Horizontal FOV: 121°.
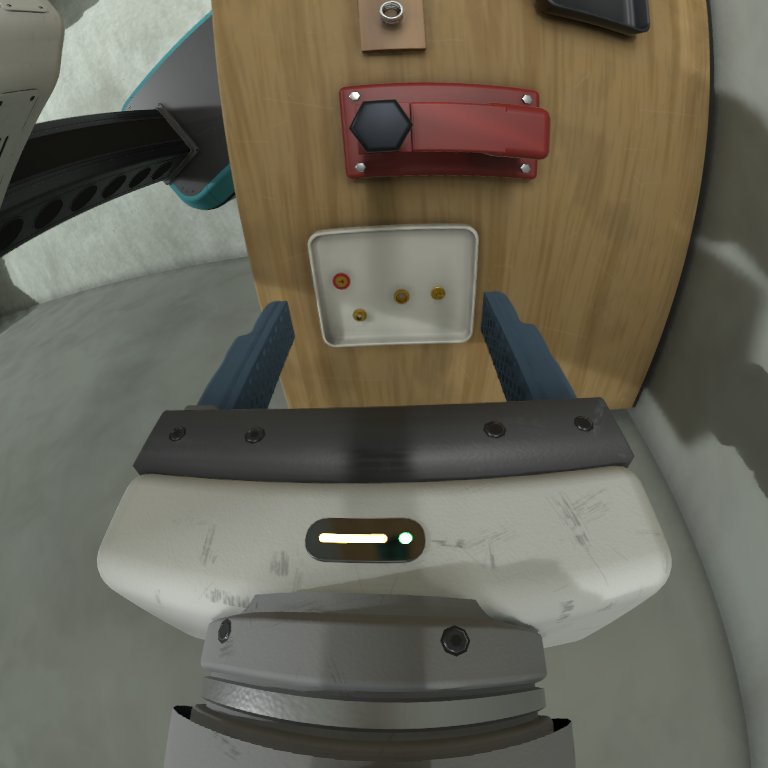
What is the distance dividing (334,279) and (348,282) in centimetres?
1.3

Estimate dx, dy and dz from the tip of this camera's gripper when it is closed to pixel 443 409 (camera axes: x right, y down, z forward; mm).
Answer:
(12, 37, -83)

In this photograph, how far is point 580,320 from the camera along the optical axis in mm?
352

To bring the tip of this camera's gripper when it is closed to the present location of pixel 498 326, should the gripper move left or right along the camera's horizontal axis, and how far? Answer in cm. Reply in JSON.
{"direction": "right", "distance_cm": 4.2}

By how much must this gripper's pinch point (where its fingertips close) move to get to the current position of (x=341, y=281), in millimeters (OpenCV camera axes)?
(-40, -63, 164)

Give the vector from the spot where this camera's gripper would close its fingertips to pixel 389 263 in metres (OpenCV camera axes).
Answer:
(0.004, -0.078, 0.159)

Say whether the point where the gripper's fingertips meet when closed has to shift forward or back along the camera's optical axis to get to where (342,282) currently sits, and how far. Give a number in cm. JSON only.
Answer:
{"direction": "forward", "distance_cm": 16.4}

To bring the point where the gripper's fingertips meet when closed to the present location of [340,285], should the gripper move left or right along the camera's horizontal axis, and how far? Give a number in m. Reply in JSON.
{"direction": "left", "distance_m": 0.041}

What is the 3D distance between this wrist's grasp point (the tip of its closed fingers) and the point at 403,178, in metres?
0.182

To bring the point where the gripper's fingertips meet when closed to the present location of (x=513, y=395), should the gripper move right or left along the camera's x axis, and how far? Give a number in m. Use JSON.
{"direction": "right", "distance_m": 0.042}

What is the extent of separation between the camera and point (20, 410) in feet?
1.787

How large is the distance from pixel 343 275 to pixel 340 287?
1.3 centimetres

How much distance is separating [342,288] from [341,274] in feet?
0.047

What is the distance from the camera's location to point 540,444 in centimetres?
6.7

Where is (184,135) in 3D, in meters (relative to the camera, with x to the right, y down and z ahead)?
(-0.470, -0.586, 0.627)

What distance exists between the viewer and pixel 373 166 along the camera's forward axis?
0.833ft

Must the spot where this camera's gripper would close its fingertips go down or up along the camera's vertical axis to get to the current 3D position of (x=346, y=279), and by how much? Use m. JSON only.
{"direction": "up", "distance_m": 0.066}

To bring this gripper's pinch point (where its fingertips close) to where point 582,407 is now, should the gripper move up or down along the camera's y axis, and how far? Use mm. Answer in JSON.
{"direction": "down", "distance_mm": 37}

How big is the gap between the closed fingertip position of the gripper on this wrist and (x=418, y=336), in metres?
0.209

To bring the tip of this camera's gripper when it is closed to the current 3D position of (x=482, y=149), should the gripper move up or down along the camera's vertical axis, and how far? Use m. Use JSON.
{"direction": "up", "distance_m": 0.109}
